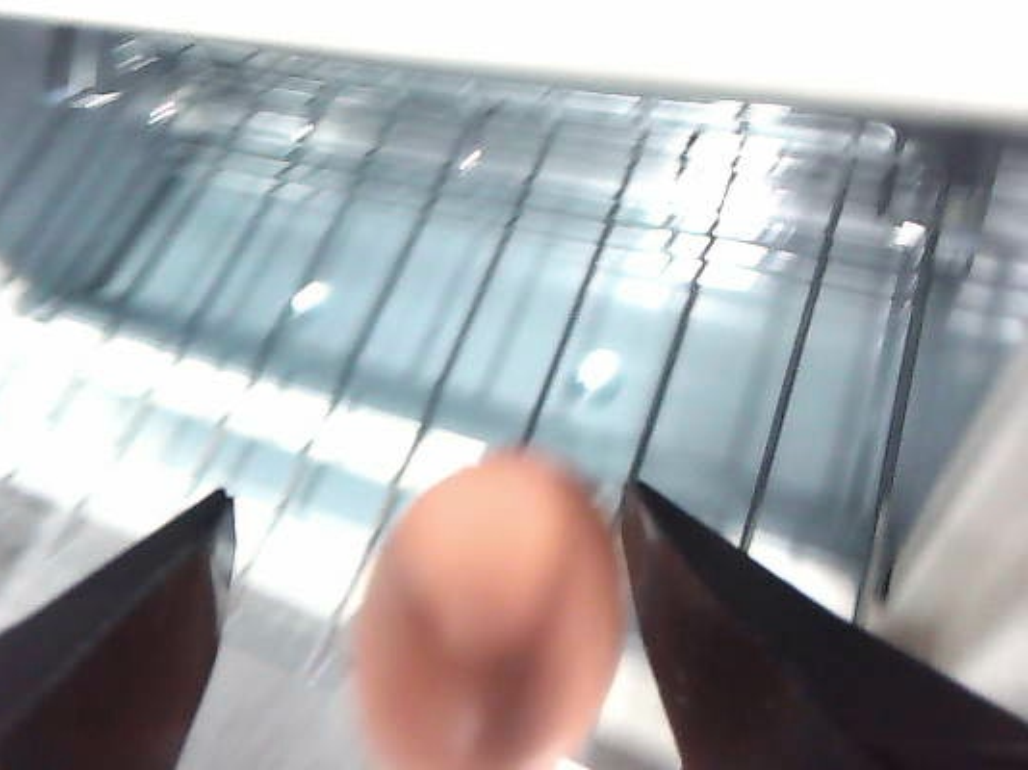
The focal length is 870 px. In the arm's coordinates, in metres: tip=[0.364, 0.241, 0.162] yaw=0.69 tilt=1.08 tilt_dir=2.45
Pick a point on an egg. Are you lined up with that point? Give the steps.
Egg: at (489, 607)
Where the gripper would land if lowered vertically: (461, 551)
Gap right in the image ≈ 0.004 m
Gap up in the image ≈ -0.009 m
Image right, in the arm's axes = (cos(yaw), sin(yaw)) = (cos(0.69), sin(0.69)) = (0.771, 0.637)
Image up, in the arm's axes = (-sin(yaw), cos(yaw)) = (-0.637, 0.771)
Move = gap right × image right + gap up × image up = 0.004 × (0.771, 0.637) + (-0.009) × (-0.637, 0.771) = (0.009, -0.004) m
Target = tip + move = (0.364, 0.241) + (0.009, -0.004) = (0.373, 0.237) m
Length of the move = √(0.009² + (-0.004)²) = 0.010 m
Lined up (within 0.02 m)? 0.010 < 0.02, so yes
